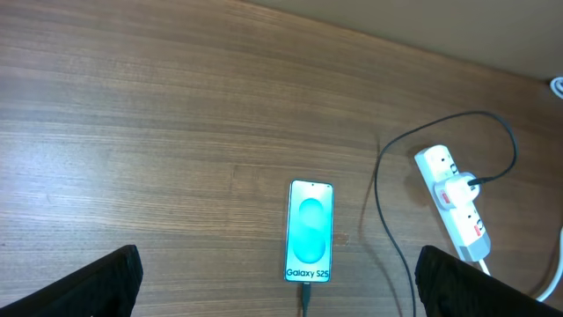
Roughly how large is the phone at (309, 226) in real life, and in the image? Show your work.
Real size ≈ 14.4 cm
Edges: (307, 281), (312, 182)
Apparent size = √((312 − 307)² + (281 − 182)²) = 99 px
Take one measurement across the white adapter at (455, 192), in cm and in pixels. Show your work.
Real size ≈ 20.6 cm
Edges: (435, 146), (485, 256)
Apparent size = √((485 − 435)² + (256 − 146)²) = 121 px
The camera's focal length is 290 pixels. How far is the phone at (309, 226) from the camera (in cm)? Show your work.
Depth = focal length × real size ÷ apparent size = 290 × 14.4 ÷ 99 = 42.2 cm
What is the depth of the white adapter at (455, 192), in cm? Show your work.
Depth = focal length × real size ÷ apparent size = 290 × 20.6 ÷ 121 = 49.4 cm
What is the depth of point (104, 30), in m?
0.411
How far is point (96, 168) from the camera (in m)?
0.369
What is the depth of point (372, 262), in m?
0.450
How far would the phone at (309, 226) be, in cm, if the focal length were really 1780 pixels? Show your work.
Depth = focal length × real size ÷ apparent size = 1780 × 14.4 ÷ 99 = 258.9 cm
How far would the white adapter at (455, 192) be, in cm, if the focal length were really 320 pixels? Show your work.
Depth = focal length × real size ÷ apparent size = 320 × 20.6 ÷ 121 = 54.5 cm
